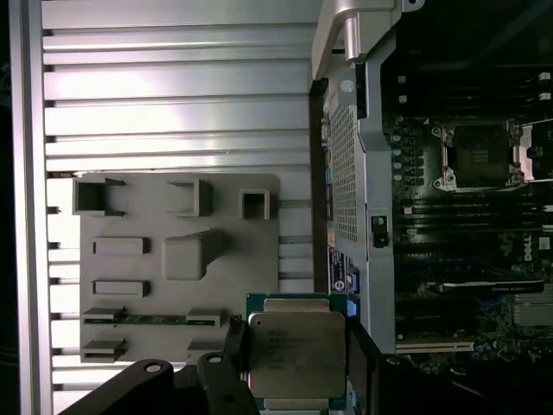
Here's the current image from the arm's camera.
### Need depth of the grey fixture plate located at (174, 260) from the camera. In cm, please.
23.6 centimeters

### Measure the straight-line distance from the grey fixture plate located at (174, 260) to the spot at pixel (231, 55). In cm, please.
25.3 centimeters

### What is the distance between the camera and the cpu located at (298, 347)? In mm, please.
145 millimeters

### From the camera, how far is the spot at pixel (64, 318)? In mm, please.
384 millimeters

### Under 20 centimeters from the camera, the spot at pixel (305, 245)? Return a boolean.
false

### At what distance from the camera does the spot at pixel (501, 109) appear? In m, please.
0.360 meters

